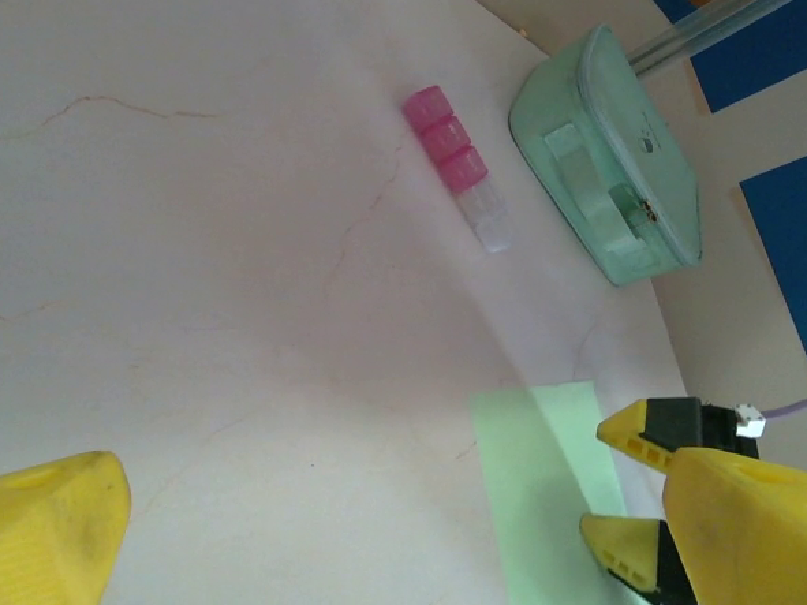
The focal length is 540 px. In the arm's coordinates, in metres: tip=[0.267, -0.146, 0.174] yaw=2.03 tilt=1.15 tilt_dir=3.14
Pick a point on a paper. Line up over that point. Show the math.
Paper: pixel (546, 469)
Where the gripper would land: (89, 528)
Gap right in the image ~ 0.315 m
Gap up in the image ~ 0.054 m
Image right, in the arm's axes = (cos(yaw), sin(yaw)) = (cos(2.03), sin(2.03)) = (-0.443, 0.896)
Image up, in the arm's axes = (-sin(yaw), cos(yaw)) = (-0.896, -0.443)
Move = gap right * image right + gap up * image up = 0.315 * (-0.443, 0.896) + 0.054 * (-0.896, -0.443) = (-0.188, 0.258) m
Goal = tip + move = (0.267, -0.146) + (-0.188, 0.258) = (0.079, 0.112) m
Distance to move = sqrt((-0.188)**2 + 0.258**2) = 0.319 m
Lined up before the move (within 0.02 m)? 0.319 >= 0.02, so no
